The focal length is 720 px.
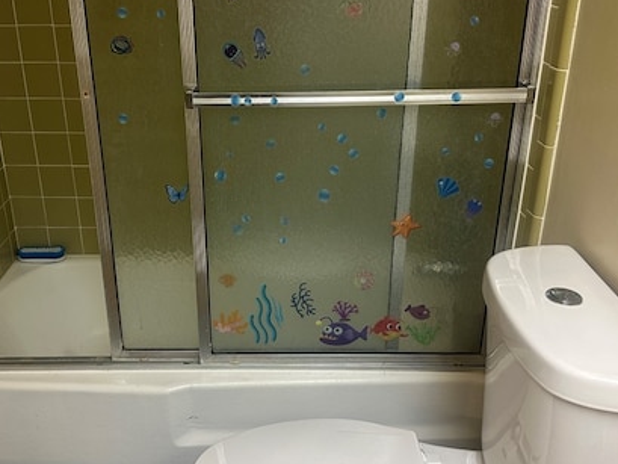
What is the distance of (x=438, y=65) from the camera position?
1.59 meters

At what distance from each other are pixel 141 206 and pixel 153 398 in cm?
48

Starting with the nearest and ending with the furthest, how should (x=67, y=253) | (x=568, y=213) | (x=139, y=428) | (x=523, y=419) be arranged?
(x=523, y=419) → (x=568, y=213) → (x=139, y=428) → (x=67, y=253)

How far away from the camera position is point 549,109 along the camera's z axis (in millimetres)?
1581

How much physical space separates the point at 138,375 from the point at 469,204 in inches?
36.3

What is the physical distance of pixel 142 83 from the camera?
5.17 ft

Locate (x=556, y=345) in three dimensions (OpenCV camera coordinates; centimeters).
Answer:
(38, 18, 115)

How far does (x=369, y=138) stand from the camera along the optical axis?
165 cm

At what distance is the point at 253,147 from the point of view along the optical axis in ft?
5.41

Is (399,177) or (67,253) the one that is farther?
(67,253)

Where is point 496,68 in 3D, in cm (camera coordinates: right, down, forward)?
(41, -36, 161)

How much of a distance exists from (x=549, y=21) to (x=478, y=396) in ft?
2.98

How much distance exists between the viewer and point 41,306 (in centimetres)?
237

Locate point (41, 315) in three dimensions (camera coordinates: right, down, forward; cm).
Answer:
(-88, 27, 234)

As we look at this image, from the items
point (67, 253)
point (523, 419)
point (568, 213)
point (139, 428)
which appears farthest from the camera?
point (67, 253)

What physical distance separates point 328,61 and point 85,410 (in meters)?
1.05

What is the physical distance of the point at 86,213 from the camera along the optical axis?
2464mm

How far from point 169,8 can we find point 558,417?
1.08m

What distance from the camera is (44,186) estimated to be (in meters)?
2.42

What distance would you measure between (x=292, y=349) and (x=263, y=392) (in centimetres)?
13

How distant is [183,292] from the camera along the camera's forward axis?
1811 mm

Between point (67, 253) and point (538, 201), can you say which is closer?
point (538, 201)

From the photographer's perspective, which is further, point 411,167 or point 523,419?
point 411,167
